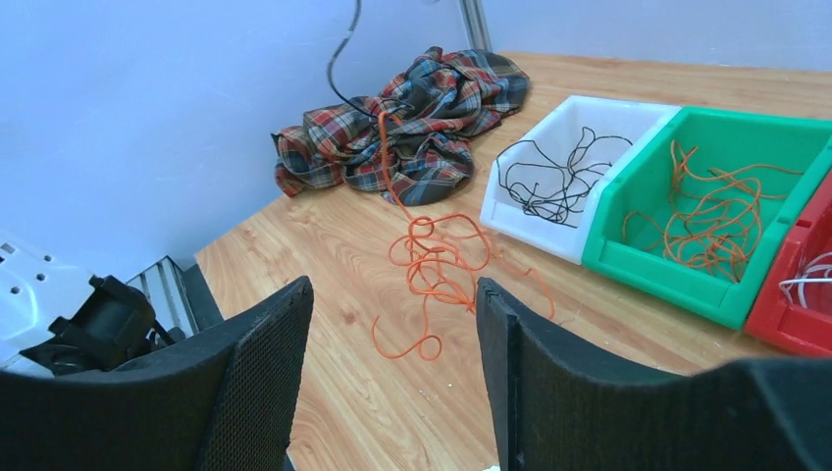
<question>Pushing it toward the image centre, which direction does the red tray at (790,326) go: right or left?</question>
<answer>left</answer>
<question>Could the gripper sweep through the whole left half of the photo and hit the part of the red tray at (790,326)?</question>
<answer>no</answer>
